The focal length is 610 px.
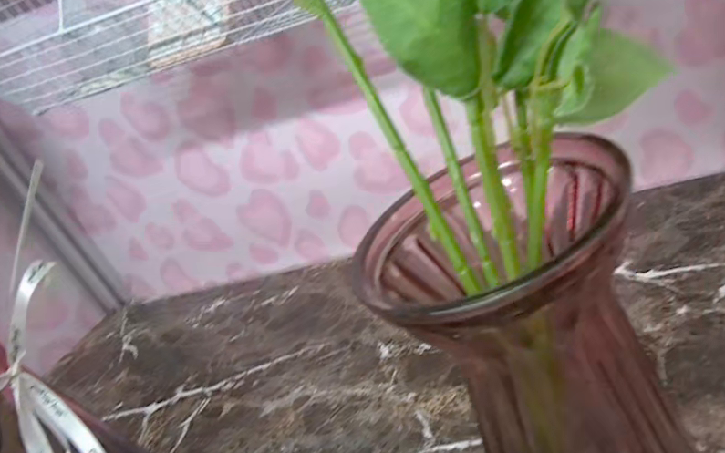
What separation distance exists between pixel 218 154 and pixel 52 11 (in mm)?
214

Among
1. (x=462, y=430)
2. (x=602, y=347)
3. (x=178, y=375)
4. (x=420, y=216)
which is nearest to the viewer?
(x=602, y=347)

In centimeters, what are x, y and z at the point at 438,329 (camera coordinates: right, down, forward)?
(2.2, 2.7, 17.4)

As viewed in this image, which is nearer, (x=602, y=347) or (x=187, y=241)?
(x=602, y=347)

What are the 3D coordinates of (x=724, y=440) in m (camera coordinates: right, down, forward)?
(0.208, 0.118, 0.313)

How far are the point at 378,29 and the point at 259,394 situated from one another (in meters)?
0.473

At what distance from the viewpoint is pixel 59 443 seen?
1.468ft

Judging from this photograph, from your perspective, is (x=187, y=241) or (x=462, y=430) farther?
(x=187, y=241)

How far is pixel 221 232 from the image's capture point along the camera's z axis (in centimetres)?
88.1

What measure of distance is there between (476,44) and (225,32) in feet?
1.276

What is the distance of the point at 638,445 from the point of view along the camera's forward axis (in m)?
0.206

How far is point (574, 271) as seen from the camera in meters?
0.160

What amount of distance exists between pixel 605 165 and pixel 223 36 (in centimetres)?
42.4

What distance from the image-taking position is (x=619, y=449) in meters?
0.202

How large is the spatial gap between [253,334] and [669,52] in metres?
0.514

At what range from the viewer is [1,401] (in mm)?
440

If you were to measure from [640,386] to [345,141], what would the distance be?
1.857 feet

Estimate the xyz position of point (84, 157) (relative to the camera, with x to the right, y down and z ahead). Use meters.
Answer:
(-0.324, -0.081, 0.907)

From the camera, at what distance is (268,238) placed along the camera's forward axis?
0.854m

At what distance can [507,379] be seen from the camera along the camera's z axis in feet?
0.623

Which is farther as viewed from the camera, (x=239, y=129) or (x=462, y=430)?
(x=239, y=129)

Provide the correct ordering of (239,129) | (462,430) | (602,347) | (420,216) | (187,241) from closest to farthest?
1. (602,347)
2. (420,216)
3. (462,430)
4. (239,129)
5. (187,241)

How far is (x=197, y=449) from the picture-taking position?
59.4 cm
